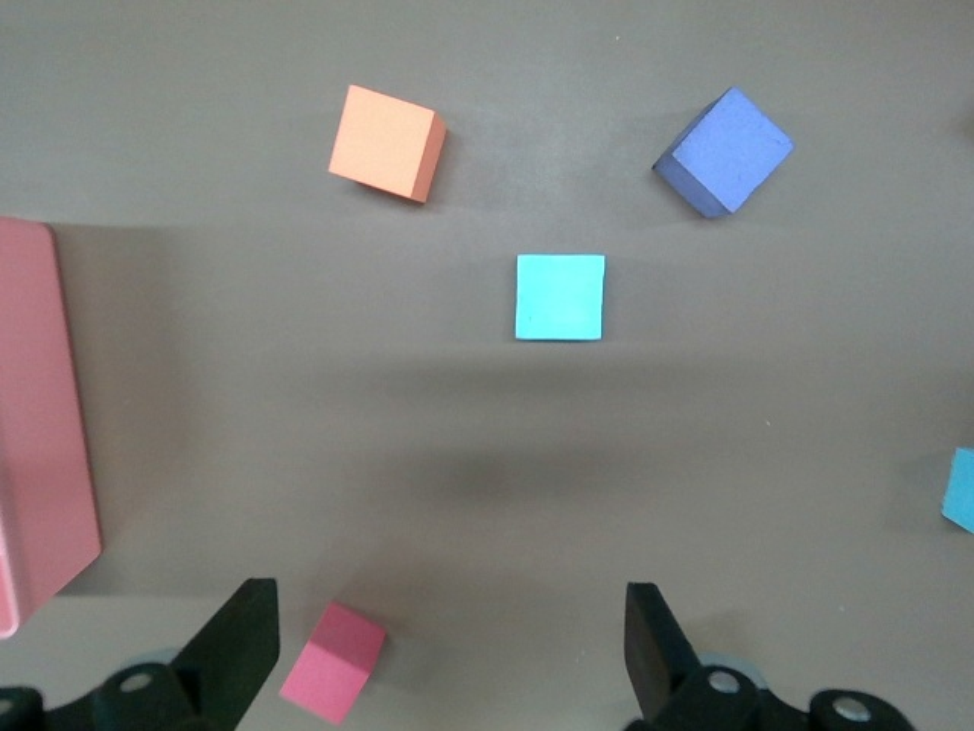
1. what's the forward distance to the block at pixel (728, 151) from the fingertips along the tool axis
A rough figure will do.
24 cm
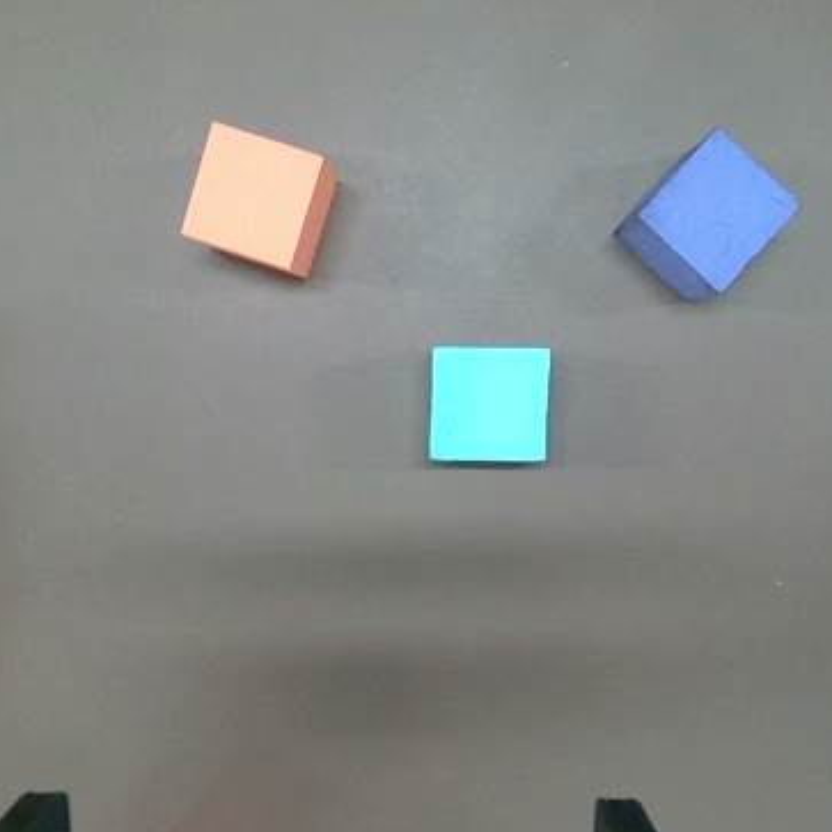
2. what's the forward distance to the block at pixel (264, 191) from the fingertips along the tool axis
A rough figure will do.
30 cm
